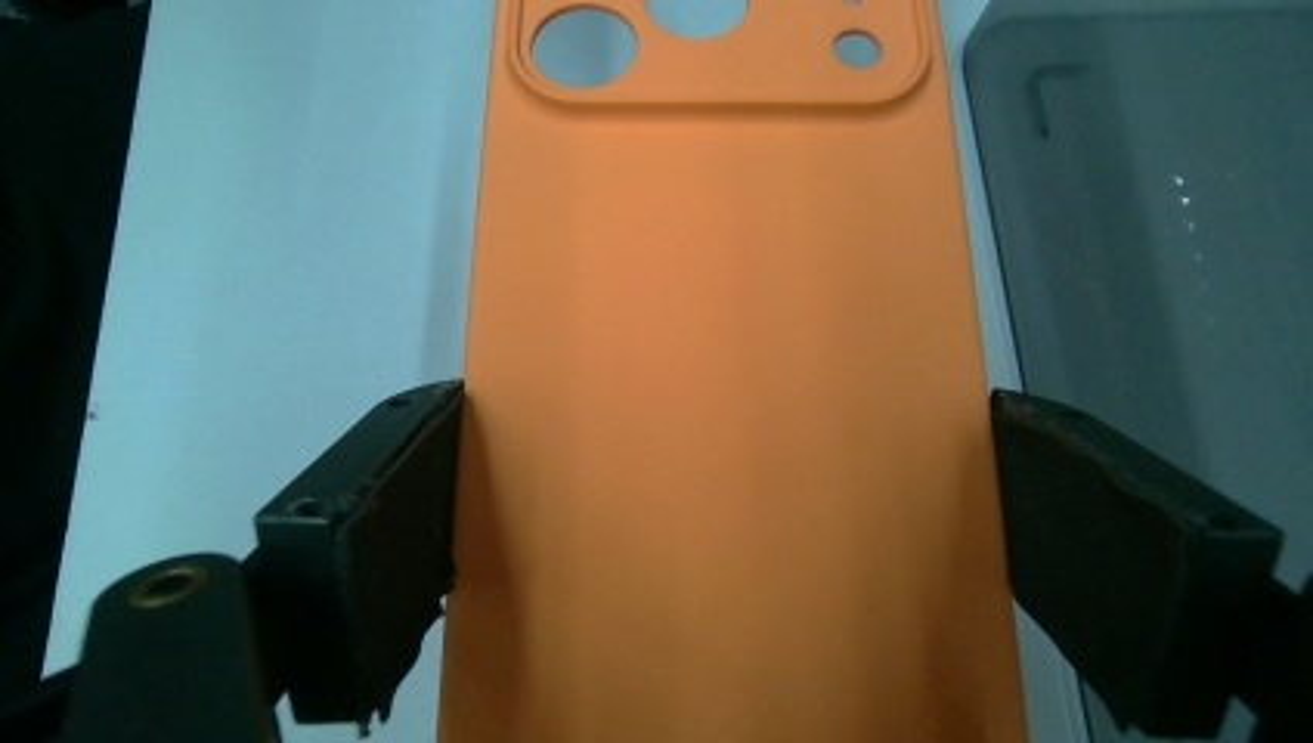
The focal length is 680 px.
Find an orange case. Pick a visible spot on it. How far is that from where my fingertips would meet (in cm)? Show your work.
Where the fingertips would meet: at (709, 410), depth: about 11.2 cm
Orange case: at (732, 583), depth: about 7.6 cm
Ahead = object depth - fingertip depth = 7.6 - 11.2 = -3.6 cm
Right of the fingertips: about 0.0 cm
Down from the fingertips: about 1.8 cm
Distance = sqrt(ahead^2 + right^2 + down^2) = sqrt((-3.6)^2 + 0.0^2 + 1.8^2) = 4.0 cm
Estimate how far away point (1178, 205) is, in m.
0.18
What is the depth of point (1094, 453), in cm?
6.6
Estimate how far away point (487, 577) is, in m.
0.08
